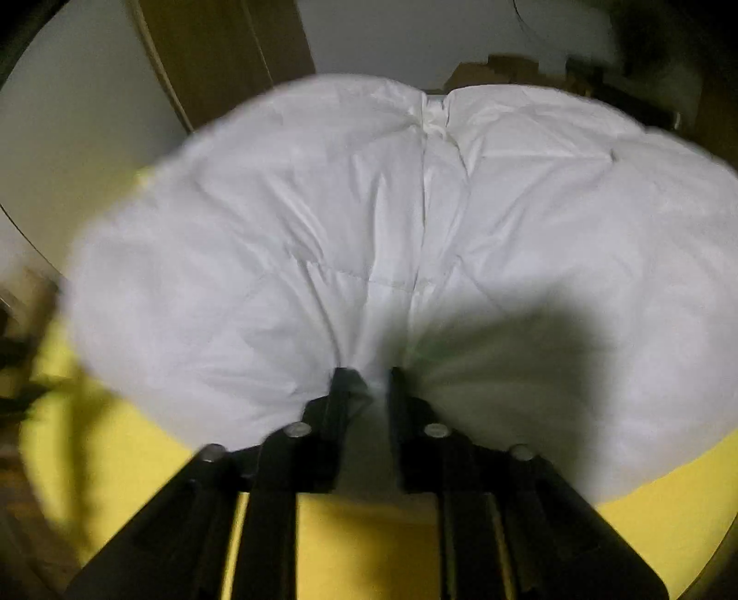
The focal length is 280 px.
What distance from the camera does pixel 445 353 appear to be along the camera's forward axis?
0.384 feet

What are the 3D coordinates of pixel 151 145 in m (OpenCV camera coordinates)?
(-0.618, -0.460, 0.551)

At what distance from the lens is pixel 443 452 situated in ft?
0.225

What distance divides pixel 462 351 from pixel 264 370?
8.6cm

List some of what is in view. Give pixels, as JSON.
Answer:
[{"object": "garment", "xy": [369, 222]}, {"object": "brown door panel", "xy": [222, 56]}]

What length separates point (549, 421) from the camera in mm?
95

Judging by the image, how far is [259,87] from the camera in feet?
3.338

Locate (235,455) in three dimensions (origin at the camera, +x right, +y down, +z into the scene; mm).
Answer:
(-39, 45, 72)

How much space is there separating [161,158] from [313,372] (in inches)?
34.66

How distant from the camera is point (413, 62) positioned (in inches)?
54.77

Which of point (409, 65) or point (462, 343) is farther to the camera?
point (409, 65)

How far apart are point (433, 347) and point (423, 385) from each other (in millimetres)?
17

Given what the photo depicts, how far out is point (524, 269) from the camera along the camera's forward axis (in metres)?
0.119

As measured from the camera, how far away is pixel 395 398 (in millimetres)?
96

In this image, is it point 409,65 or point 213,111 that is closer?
point 213,111

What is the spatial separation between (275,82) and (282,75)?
115mm

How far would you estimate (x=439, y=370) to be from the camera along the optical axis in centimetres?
11.5
